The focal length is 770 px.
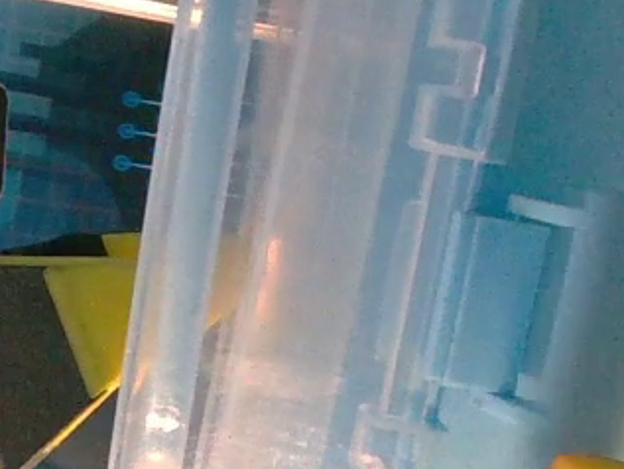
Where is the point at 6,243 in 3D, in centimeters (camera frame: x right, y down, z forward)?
(-32.5, 1.0, 80.0)

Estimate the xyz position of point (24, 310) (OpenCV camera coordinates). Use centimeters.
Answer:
(-7.2, 1.9, 19.0)

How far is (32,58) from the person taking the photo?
82.1 centimetres

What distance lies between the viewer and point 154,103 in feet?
2.81

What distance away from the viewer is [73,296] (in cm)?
18.8

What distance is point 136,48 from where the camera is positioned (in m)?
0.85

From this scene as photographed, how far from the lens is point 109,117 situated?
841 millimetres

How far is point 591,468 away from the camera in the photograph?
87 mm

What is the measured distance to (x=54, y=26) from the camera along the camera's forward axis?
83.0 cm

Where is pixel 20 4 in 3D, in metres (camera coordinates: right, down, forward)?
(-0.321, -0.253, 0.821)

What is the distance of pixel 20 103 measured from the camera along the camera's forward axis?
814mm

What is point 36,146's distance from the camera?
816mm
